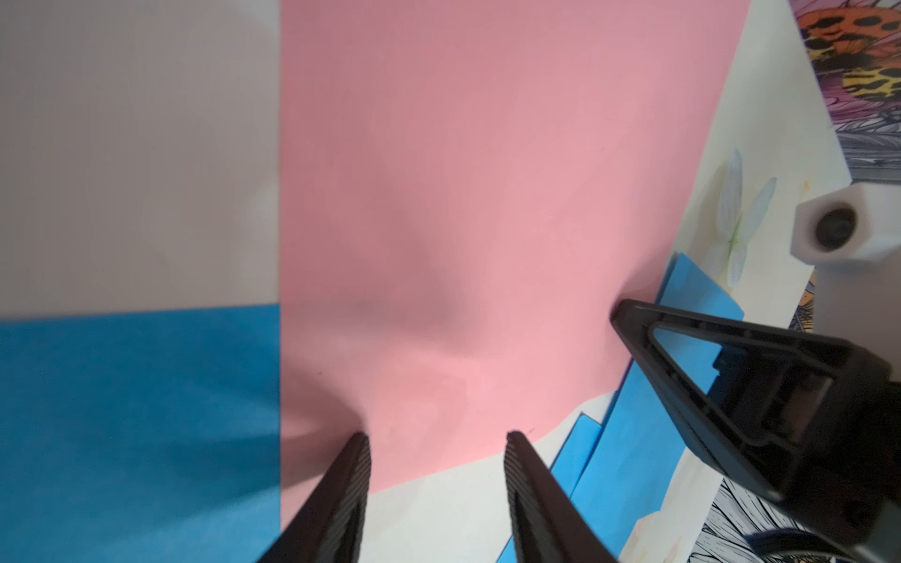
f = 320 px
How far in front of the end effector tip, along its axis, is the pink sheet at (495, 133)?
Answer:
3 centimeters or so.
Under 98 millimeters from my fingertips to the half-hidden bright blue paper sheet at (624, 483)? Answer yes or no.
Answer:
No.
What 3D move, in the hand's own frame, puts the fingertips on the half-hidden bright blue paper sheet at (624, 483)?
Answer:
Shift 13 centimeters to the right, 14 centimeters down and 7 centimeters forward.
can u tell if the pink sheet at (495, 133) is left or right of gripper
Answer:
It's right for the pink sheet at (495, 133).
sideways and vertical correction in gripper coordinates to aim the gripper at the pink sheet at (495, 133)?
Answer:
The sideways and vertical offset from the gripper's axis to the pink sheet at (495, 133) is 1 centimeter to the right and 8 centimeters up.
